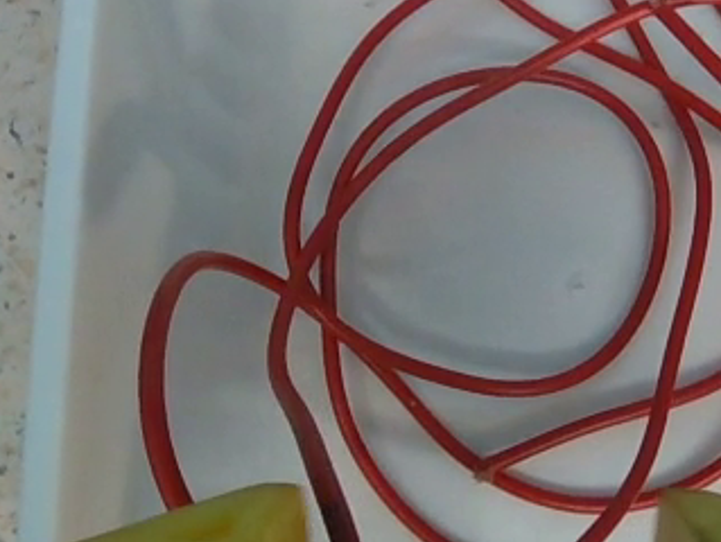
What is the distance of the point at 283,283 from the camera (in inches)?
7.21

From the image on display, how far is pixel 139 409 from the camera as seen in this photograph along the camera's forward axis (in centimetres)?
14.2

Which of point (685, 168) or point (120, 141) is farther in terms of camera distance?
point (685, 168)

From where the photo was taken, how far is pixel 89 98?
13.2cm

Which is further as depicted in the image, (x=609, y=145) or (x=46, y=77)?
(x=46, y=77)

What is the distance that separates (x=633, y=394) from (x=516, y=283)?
0.107ft

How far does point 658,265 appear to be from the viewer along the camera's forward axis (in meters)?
0.18

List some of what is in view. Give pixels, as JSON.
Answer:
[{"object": "loosely looped red cable", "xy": [663, 217]}]

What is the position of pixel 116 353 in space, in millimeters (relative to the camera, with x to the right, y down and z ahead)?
(-36, 12, 136)

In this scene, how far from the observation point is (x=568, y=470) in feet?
0.57

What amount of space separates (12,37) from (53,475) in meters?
0.12

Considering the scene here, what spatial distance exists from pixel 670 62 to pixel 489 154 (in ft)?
0.15

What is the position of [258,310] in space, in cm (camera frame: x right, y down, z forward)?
(-2.0, 0.8, 18.0)

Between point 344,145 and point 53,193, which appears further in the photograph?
point 344,145

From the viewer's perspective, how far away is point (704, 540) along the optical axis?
0.250ft

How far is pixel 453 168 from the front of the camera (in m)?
0.19

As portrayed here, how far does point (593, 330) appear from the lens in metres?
0.18

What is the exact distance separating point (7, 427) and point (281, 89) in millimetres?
89
